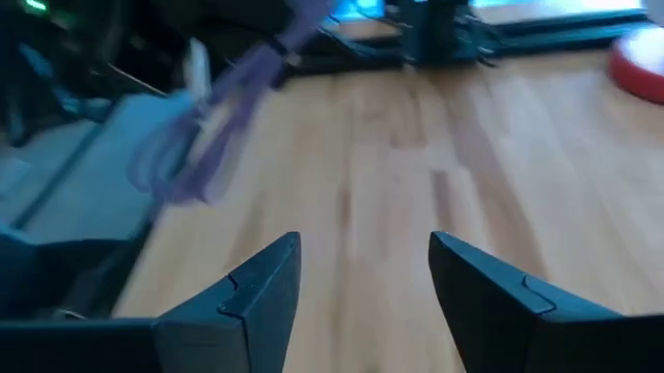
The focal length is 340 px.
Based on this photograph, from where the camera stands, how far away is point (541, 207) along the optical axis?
0.335 meters

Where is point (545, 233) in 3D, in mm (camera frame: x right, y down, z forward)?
(196, 44, 317)

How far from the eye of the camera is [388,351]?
27.2 centimetres

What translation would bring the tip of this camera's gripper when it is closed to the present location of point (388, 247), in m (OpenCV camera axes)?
(0.039, 0.040, 0.224)

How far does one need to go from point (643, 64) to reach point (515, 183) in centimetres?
24.3

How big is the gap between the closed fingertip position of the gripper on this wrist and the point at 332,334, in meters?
0.209

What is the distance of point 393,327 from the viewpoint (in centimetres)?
28.3

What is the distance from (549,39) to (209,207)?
54.0 centimetres

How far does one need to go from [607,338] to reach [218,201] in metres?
0.408

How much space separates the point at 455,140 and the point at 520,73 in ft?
0.564

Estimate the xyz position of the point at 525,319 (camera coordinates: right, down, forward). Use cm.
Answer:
(3.4, 2.4, 6.1)

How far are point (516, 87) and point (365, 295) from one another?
35.9 cm

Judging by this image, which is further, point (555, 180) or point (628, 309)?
point (555, 180)

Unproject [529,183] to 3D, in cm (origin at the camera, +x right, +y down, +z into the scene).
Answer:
(20.3, -0.4, 35.6)

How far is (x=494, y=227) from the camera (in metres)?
0.329

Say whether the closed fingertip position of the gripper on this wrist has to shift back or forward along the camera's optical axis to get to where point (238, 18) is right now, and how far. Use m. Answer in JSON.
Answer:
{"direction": "forward", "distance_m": 0.063}

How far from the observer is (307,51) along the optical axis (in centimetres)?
58.0

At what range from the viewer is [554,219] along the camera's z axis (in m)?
0.325

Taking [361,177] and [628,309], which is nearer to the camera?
[628,309]

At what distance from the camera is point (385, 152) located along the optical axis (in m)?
0.419

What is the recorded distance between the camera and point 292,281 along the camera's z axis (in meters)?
0.090

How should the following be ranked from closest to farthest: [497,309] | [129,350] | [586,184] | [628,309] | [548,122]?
[129,350] < [497,309] < [628,309] < [586,184] < [548,122]

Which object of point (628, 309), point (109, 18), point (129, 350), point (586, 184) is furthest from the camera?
point (586, 184)

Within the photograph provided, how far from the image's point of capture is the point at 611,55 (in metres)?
0.450

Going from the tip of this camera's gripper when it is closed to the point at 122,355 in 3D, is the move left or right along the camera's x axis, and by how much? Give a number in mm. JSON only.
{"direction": "left", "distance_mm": 33}

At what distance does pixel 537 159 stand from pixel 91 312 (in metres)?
0.484
